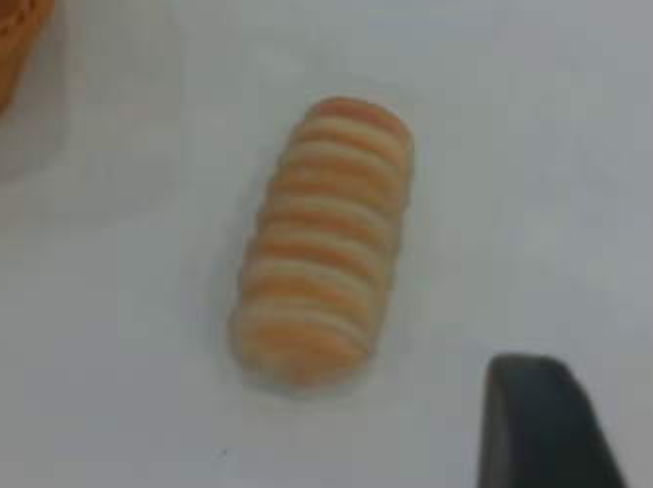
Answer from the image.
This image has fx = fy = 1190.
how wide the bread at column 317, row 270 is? Approx. 6.1 centimeters.
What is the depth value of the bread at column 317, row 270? Approx. 49.5 centimeters.
